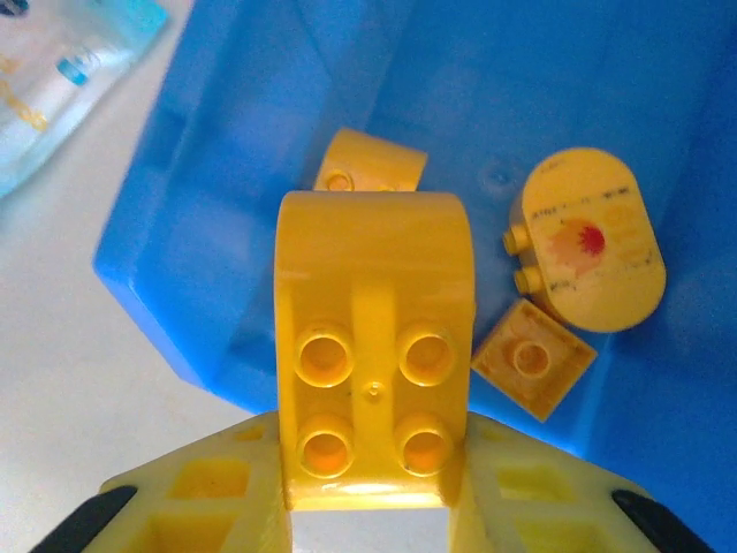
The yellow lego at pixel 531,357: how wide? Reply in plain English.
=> Roughly 33 mm.
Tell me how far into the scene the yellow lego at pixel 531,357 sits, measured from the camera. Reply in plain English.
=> It's roughly 162 mm from the lens.
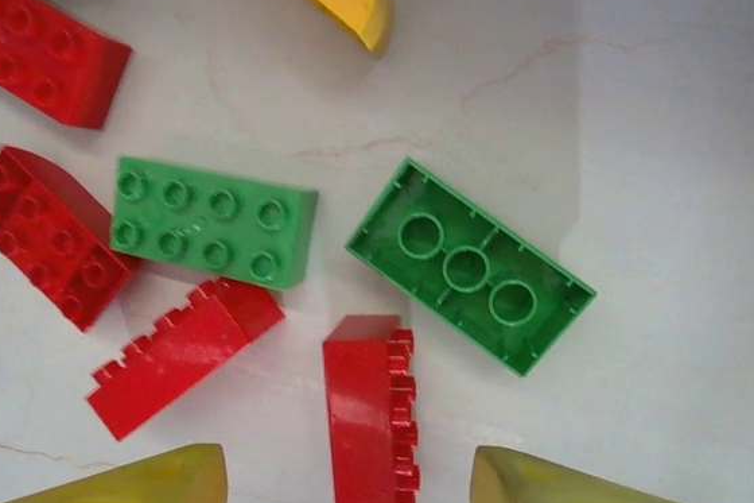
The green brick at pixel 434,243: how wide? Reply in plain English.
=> Roughly 31 mm.
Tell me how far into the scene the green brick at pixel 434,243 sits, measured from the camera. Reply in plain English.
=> It's roughly 152 mm from the lens.
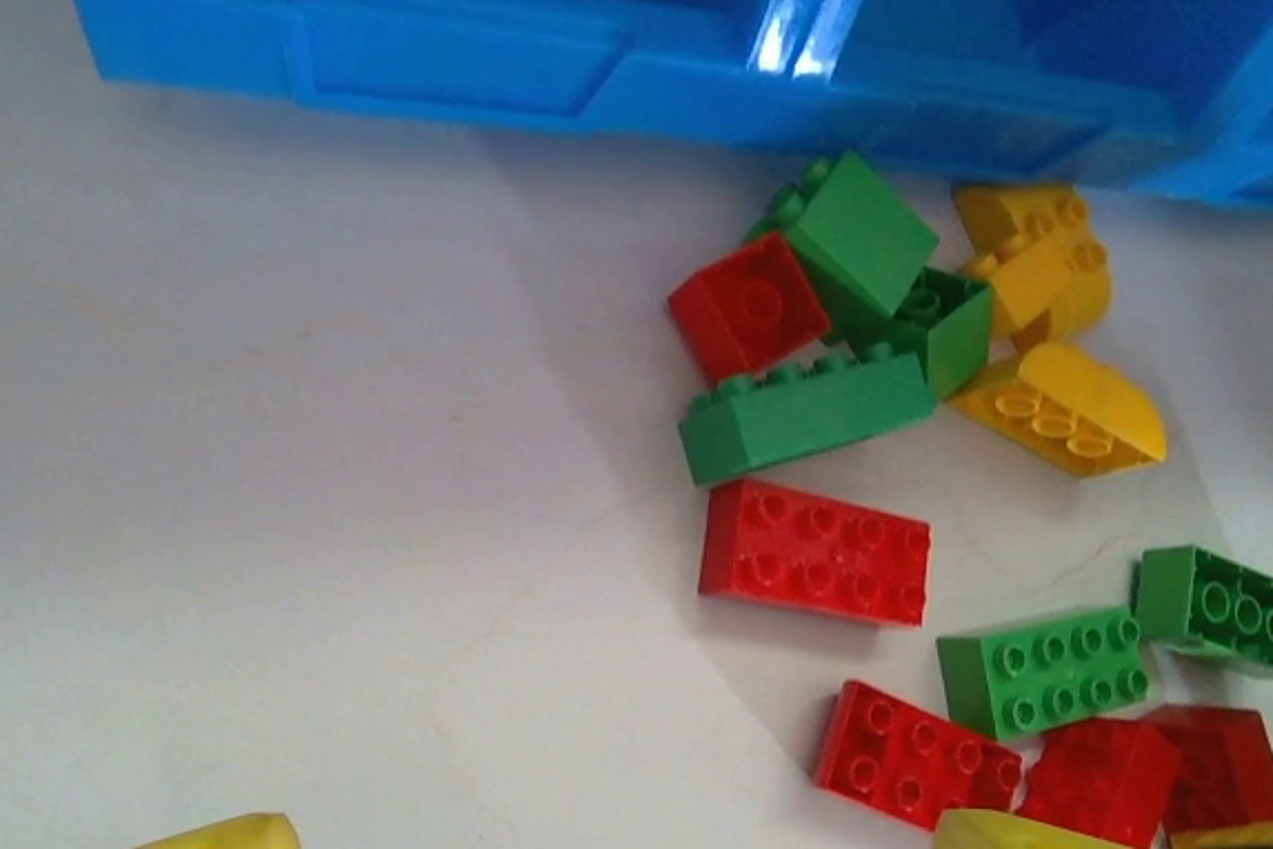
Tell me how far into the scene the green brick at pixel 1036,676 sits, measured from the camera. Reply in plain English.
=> It's roughly 263 mm from the lens.
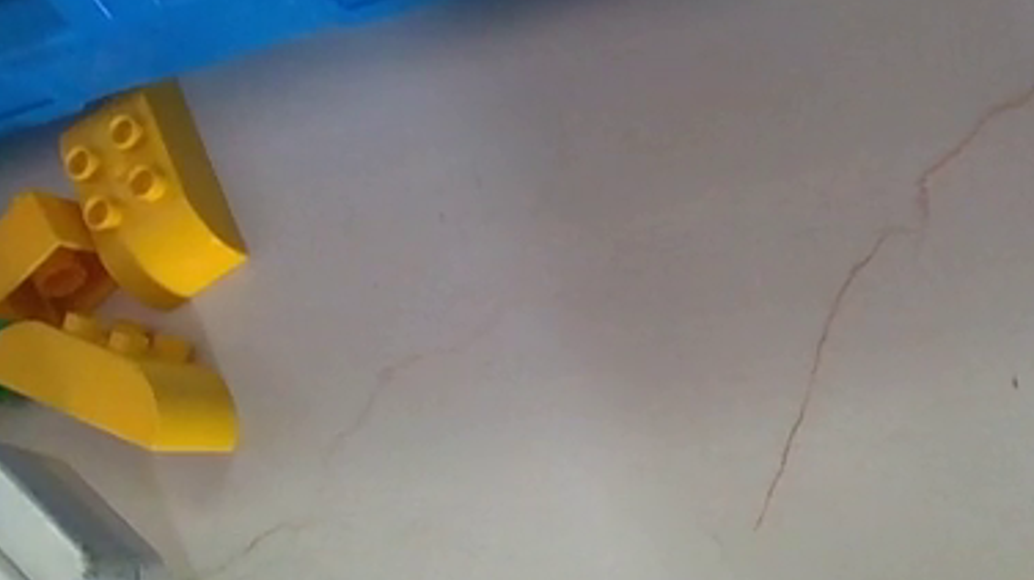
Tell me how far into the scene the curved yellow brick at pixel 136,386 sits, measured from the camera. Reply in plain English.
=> It's roughly 267 mm from the lens.
